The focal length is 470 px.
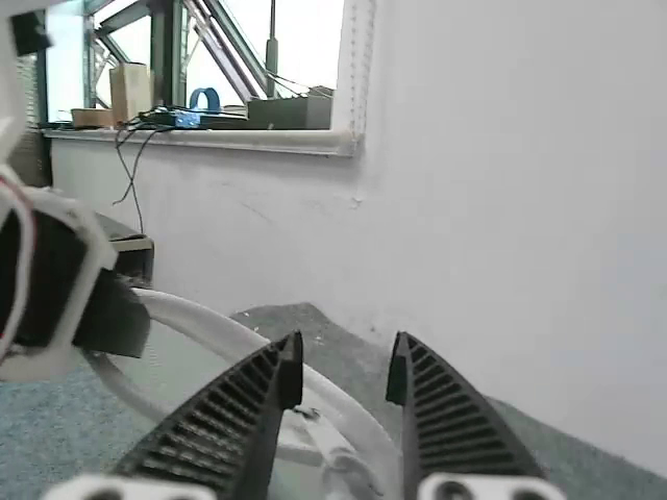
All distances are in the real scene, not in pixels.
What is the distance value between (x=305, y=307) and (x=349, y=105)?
0.277m

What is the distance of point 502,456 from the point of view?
0.272 feet

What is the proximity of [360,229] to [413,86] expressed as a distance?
170mm

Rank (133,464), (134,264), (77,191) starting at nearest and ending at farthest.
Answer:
(133,464) < (134,264) < (77,191)

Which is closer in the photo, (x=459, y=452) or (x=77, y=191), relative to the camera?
(x=459, y=452)

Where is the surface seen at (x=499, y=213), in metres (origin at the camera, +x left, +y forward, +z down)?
(-0.144, 0.434, -0.035)

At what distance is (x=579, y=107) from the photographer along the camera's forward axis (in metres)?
0.381

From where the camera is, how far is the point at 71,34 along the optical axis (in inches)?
69.16

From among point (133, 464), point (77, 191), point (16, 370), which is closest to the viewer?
point (133, 464)

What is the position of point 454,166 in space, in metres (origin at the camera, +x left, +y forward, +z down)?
(-0.110, 0.466, -0.084)

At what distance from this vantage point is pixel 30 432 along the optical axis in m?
0.401

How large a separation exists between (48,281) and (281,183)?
1.824 ft

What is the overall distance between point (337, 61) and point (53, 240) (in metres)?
0.509

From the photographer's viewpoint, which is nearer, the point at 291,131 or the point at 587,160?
the point at 587,160

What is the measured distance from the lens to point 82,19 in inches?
69.36

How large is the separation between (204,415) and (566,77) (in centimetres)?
40.1

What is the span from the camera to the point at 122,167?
1.122 meters

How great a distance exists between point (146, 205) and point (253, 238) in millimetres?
428

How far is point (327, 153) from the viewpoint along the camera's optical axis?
1.826 feet

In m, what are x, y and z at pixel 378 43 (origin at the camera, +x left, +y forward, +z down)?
(-0.040, 0.531, -0.234)

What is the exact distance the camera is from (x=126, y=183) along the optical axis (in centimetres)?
110.8

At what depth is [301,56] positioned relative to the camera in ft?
2.640

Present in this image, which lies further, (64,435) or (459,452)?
(64,435)
